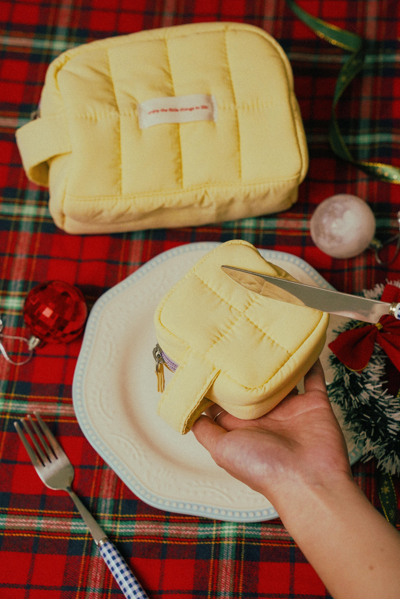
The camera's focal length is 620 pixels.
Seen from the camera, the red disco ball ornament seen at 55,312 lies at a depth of 18.5 inches.
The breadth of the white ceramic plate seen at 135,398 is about 7.6 inches.
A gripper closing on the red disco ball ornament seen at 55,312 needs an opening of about 2.0 inches.
